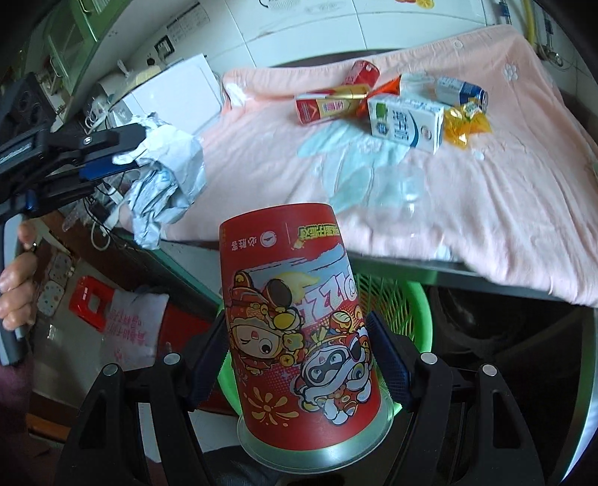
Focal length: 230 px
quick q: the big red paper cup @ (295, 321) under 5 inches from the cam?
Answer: Yep.
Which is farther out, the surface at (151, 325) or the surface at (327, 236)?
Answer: The surface at (151, 325) lies farther out.
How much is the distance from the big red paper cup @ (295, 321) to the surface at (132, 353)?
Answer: Just about 23.9 inches.
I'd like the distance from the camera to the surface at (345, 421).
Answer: About 2.8 inches.
